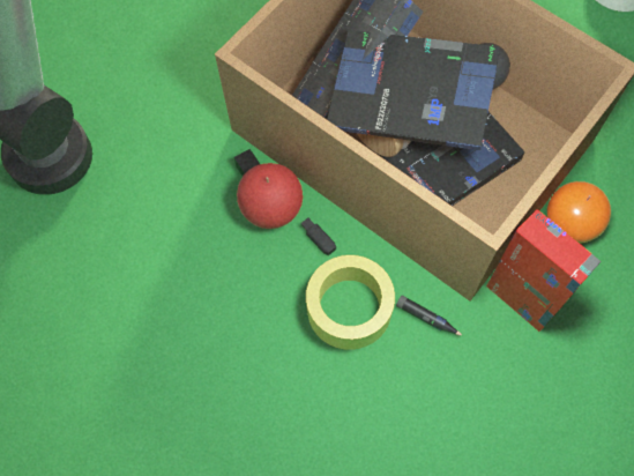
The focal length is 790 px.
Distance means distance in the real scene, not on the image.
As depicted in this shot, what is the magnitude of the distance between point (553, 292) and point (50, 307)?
612 mm

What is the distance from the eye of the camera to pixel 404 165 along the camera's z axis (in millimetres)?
1035

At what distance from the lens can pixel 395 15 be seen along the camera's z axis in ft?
3.21

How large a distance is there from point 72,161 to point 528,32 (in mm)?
606

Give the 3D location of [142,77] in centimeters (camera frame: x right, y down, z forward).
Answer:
(-24.6, -22.6, 112.7)

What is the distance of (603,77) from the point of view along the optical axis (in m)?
0.96

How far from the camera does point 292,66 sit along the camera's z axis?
1098mm

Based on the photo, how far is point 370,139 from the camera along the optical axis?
102.0cm

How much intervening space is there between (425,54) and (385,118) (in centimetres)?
9.5

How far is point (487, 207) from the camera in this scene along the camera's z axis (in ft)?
3.40

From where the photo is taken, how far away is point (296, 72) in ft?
3.67

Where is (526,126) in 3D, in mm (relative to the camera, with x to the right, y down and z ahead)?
(289, -154, 1084)

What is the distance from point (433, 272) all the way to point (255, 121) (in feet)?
0.97

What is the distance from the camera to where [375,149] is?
1.03 metres
